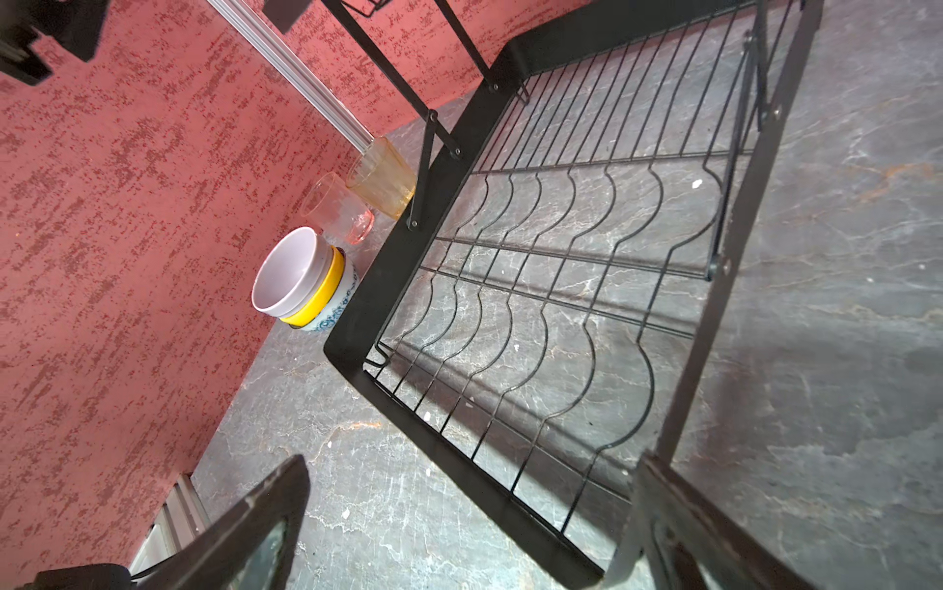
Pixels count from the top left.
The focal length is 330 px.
<question>distance from camera to the rack at pixel column 357, row 316? Tell me briefly.</question>
<answer>Roughly 338mm from the viewpoint.</answer>
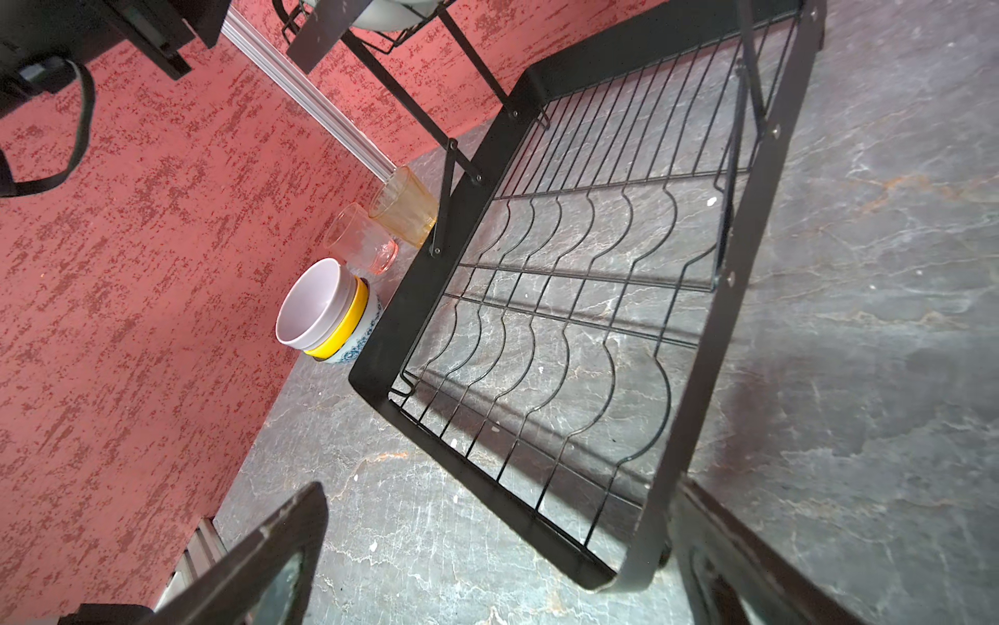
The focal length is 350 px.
<question>distance from camera to the amber tumbler at pixel column 405, row 209? Tell me briefly.</question>
<answer>Roughly 455mm from the viewpoint.</answer>
